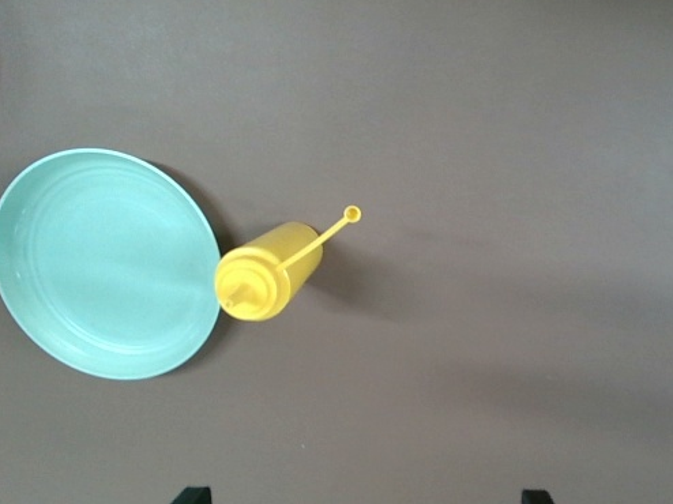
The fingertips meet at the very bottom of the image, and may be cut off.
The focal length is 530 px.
> Fingertips to the mint green plate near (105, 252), what's the distance? Report lengths in centimetres. Reply in plain English.
The fingertips are 40.5 centimeters from the mint green plate.
